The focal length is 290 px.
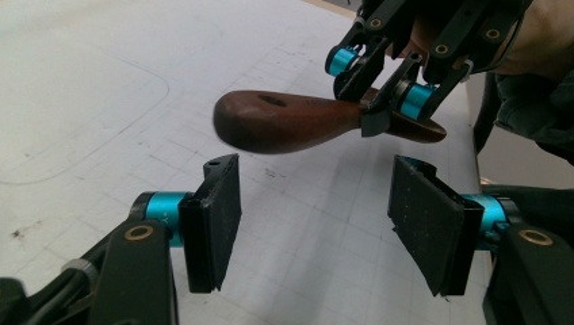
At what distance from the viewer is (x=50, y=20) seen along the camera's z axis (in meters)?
0.30

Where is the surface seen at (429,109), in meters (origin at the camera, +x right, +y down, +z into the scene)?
(0.064, -0.024, 0.131)

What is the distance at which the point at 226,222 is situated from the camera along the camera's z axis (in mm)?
87

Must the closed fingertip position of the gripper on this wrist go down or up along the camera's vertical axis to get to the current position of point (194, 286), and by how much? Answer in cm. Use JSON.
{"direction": "down", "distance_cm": 2.5}

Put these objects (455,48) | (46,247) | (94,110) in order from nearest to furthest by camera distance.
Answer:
(455,48) < (46,247) < (94,110)

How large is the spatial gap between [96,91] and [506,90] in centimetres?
34.3

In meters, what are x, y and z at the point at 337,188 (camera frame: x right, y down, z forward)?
(0.038, 0.020, 0.219)

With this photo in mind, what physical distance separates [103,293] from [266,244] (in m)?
0.13

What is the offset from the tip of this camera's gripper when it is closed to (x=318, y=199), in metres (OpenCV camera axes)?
(0.013, 0.019, 0.095)

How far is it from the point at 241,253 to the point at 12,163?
15.2 centimetres

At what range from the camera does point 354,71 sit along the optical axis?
14.5 cm

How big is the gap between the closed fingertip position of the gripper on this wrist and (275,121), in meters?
0.04

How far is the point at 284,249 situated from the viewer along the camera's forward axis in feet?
0.58

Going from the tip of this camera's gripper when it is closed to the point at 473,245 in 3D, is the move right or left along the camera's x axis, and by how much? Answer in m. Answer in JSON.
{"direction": "right", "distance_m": 0.035}

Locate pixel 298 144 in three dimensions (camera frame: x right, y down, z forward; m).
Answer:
(0.004, -0.006, 0.093)

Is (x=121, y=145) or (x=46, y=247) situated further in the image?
(x=121, y=145)

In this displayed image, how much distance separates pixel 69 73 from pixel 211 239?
25.7 cm

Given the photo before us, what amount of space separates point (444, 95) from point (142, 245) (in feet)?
0.43

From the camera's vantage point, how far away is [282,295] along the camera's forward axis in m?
0.16

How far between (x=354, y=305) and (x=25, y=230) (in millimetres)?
181

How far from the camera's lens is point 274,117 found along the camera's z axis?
0.08m

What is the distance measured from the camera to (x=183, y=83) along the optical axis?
0.27 metres

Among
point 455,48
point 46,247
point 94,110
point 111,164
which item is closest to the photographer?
point 455,48

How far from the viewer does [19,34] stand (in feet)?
0.89

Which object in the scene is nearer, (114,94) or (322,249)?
(322,249)

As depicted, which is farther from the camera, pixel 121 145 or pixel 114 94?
pixel 114 94

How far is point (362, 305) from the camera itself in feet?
0.54
